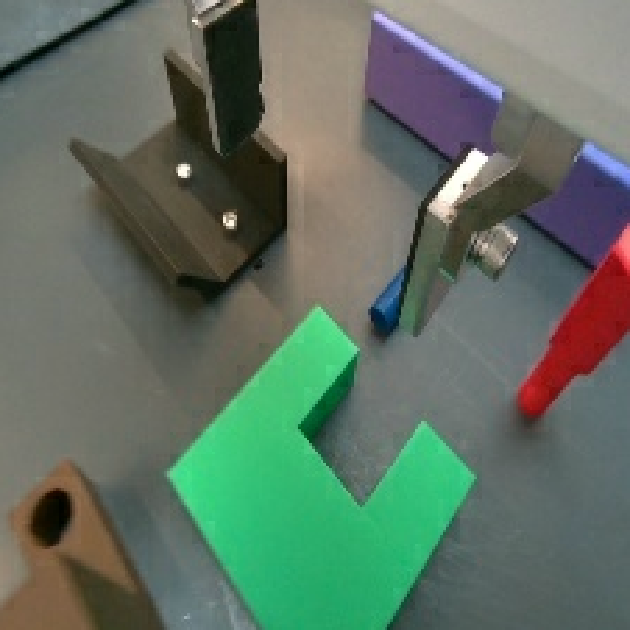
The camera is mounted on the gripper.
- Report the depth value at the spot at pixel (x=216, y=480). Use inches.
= 7.7
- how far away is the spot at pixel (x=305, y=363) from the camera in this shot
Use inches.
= 8.7
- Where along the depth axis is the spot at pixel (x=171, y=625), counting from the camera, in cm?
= 19.8
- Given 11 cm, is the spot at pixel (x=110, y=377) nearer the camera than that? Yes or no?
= No
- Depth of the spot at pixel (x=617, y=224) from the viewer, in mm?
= 263
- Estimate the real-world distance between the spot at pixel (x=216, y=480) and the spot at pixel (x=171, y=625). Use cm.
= 5.5
